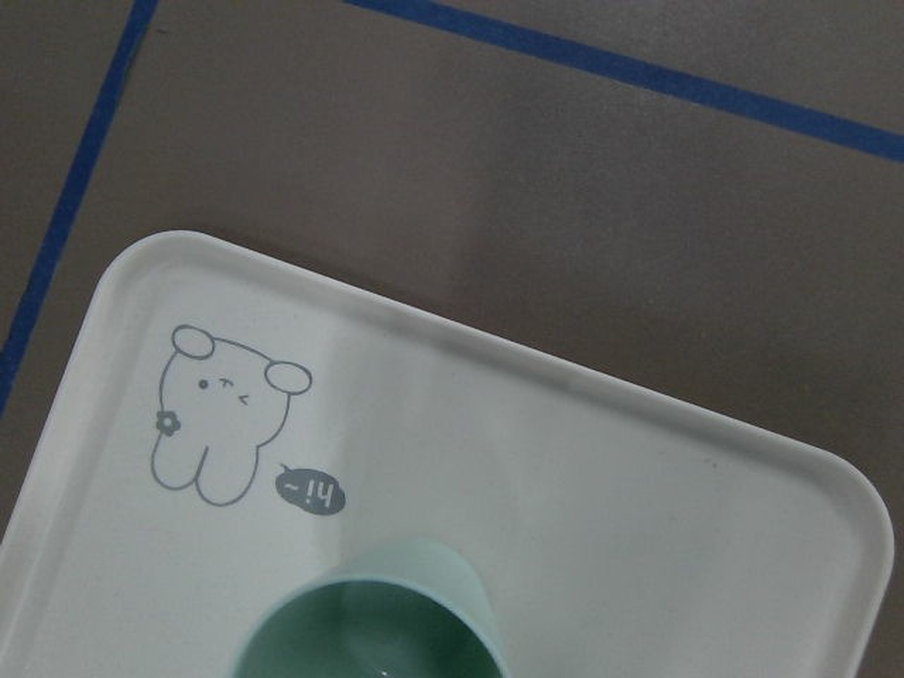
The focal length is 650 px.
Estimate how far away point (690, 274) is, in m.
0.250
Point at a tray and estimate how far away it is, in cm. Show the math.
Pixel: (636, 468)
Opposite edges: (34, 454), (829, 454)
Apparent size = 829 - 34 = 795 px
Real size: about 30.2 cm
Depth = focal length * real size / apparent size = 650 * 30.2 / 795 = 24.7 cm
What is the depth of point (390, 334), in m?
0.253
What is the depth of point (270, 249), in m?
0.263
